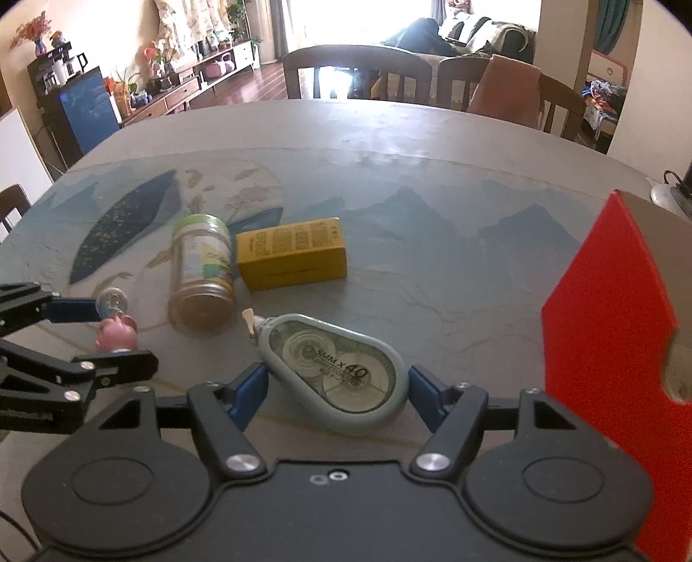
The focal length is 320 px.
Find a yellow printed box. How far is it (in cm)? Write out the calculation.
Position in the image: (294, 255)
Opposite edges: (236, 263), (344, 246)
Span in pixels = √((344 - 236)² + (263 - 246)²) = 109 px
Actual span ≈ 6.9 cm
Distance from the camera = focal length × actual span / span in pixels = 320 × 6.9 / 109 = 20.3 cm
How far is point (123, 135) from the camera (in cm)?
48.1
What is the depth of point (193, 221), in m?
0.203
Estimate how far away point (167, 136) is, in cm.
42.5
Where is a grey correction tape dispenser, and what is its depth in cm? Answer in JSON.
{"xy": [337, 372], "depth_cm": 13.4}
